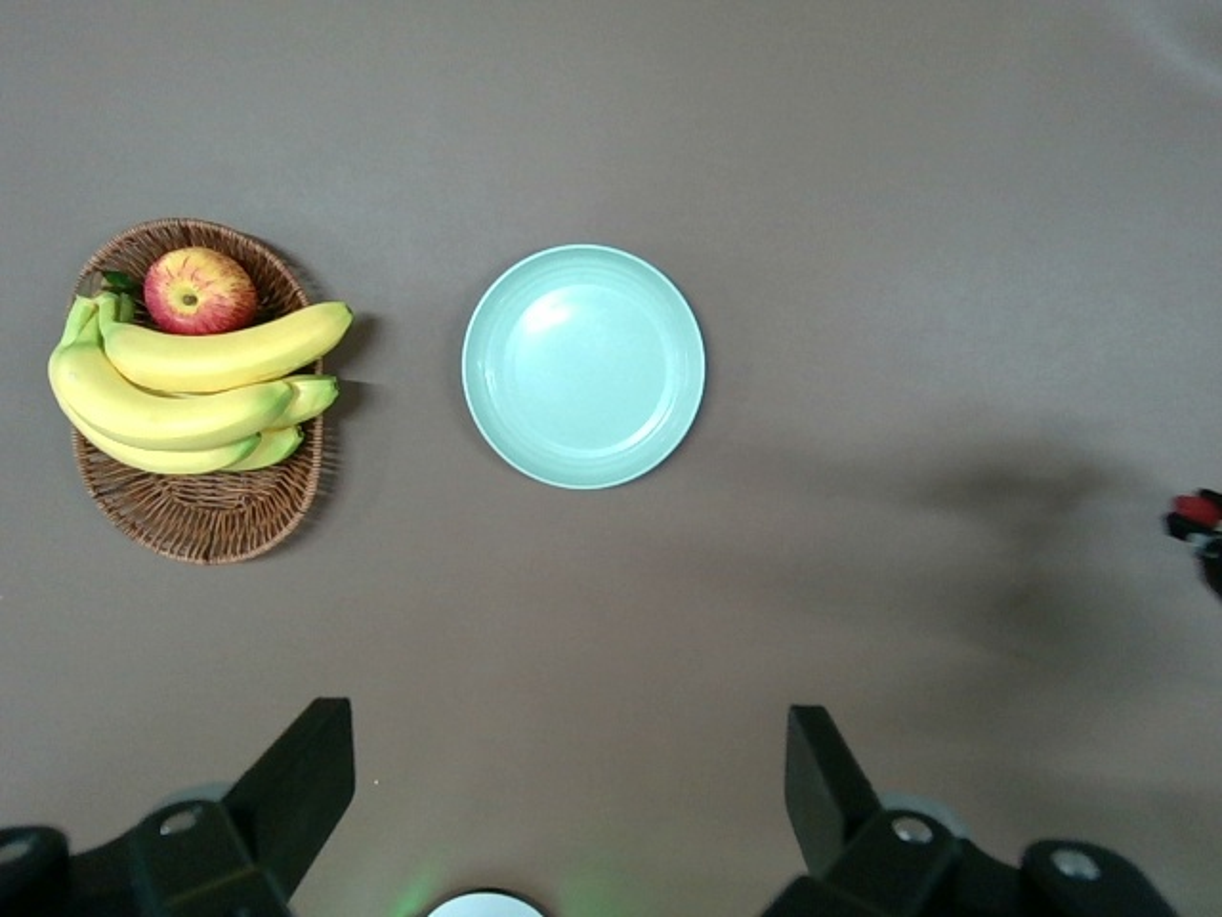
The pale mint-green plate @ 583,348 and the brown wicker basket @ 226,516 are 35 centimetres apart.
From the image, the width of the pale mint-green plate @ 583,348 is estimated at 20 centimetres.
